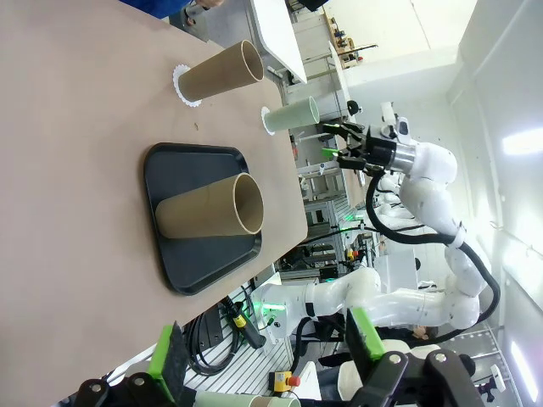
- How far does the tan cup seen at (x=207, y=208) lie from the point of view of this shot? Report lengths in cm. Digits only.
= 41.3
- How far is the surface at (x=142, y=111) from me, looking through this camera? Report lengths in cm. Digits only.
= 45.0
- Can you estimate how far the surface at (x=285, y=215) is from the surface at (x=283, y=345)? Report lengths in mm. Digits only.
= 579
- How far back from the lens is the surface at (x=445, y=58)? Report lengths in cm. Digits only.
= 297.6
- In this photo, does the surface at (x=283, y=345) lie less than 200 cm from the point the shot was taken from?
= Yes
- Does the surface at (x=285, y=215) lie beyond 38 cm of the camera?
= Yes
